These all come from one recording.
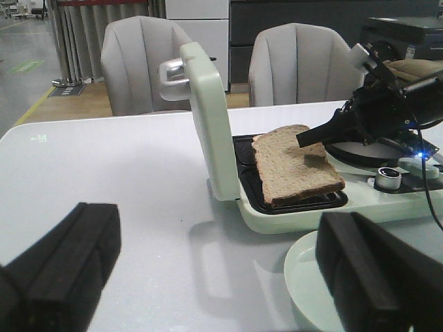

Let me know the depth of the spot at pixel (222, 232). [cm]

49

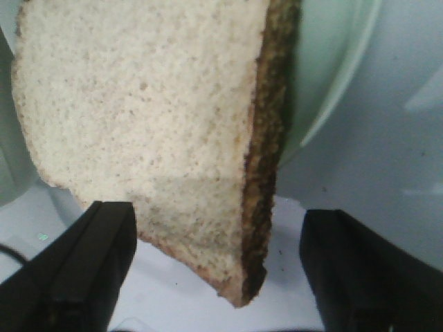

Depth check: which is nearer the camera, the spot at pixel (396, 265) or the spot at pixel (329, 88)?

spot at pixel (396, 265)

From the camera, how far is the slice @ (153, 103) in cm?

12

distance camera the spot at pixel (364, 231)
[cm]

9

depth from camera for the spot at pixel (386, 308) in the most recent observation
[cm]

7

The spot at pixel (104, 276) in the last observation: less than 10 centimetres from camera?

yes

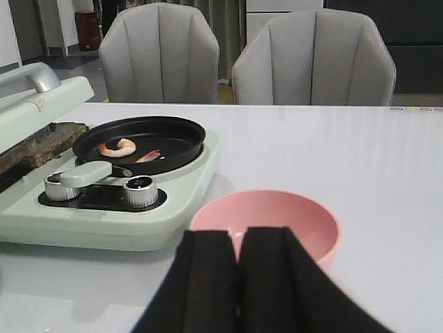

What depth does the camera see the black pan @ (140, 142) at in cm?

58

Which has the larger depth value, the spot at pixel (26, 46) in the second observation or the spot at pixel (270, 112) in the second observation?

spot at pixel (26, 46) in the second observation

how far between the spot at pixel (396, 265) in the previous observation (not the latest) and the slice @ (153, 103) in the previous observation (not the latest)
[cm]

9

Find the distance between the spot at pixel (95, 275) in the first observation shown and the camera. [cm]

8

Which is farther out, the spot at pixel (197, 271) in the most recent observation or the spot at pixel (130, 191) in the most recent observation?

spot at pixel (130, 191) in the most recent observation

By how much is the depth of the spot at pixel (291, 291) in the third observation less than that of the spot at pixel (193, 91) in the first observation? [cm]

28

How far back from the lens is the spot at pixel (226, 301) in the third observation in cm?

8

